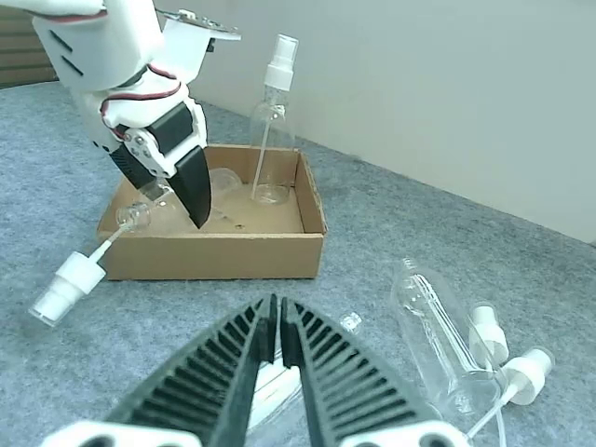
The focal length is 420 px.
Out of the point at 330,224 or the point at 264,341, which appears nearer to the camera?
the point at 264,341

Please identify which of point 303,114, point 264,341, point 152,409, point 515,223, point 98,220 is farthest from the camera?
point 303,114

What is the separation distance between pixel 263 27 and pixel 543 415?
0.480m

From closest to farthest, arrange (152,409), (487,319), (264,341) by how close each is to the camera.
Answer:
(152,409), (264,341), (487,319)

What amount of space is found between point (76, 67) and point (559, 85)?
0.373 meters

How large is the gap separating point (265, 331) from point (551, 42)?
0.374 metres

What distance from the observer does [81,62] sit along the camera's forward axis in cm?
22.1

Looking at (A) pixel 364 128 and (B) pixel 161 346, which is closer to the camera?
(B) pixel 161 346

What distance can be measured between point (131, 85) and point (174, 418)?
20.4 centimetres

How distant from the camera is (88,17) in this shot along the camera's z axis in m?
0.201

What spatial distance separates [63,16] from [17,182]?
0.237m

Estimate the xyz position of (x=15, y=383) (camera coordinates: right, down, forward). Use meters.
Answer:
(-0.155, 0.084, 0.221)

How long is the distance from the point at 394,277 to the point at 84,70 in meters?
0.247

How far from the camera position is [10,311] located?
260 mm

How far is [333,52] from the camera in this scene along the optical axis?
0.472 m

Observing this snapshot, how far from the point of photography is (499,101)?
399 mm

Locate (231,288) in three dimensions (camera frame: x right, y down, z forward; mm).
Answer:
(-55, 46, 300)

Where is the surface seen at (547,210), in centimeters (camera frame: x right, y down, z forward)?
(23.4, -1.3, 41.3)

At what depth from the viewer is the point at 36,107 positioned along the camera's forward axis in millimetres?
522

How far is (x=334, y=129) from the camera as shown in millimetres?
509

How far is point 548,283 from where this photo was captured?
1.137ft

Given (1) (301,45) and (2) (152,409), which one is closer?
(2) (152,409)

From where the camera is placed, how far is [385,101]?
0.461 meters
